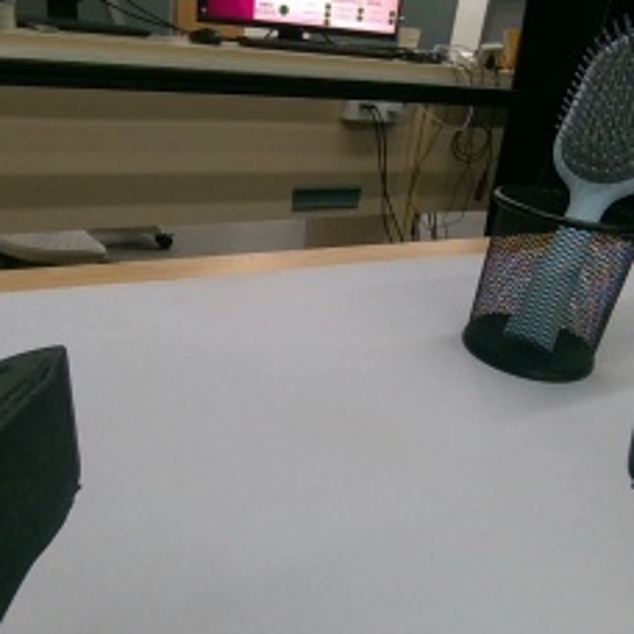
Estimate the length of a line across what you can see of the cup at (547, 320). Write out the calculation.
Actual span: about 9.4 cm
Edges: (535, 379), (569, 222)
Span in pixels = sqrt((569 - 535)^2 + (379 - 222)^2) = 161 px
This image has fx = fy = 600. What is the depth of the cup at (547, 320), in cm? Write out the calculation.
Distance from the camera = focal length * actual span / span in pixels = 600 * 9.4 / 161 = 35.0 cm
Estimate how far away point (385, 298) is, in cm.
45.0
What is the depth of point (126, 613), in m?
0.193
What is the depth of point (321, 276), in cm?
48.3
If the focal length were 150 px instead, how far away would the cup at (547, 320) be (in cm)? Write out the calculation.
Distance from the camera = focal length * actual span / span in pixels = 150 * 9.4 / 161 = 8.8 cm
